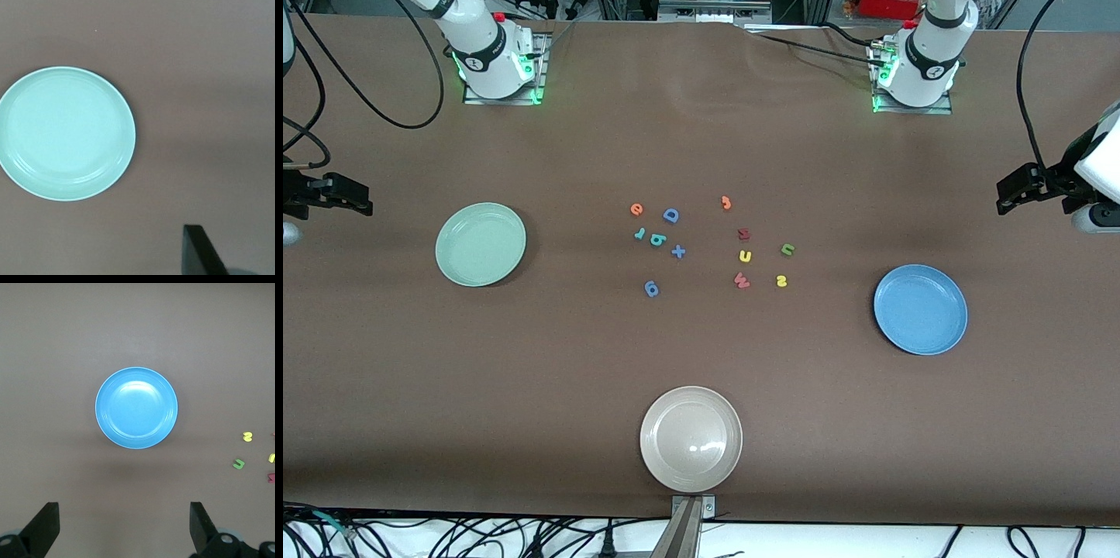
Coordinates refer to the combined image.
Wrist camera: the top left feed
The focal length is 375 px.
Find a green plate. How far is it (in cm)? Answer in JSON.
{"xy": [64, 133], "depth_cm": 53.7}
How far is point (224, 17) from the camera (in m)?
0.492
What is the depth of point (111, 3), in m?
0.490
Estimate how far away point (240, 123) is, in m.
0.531
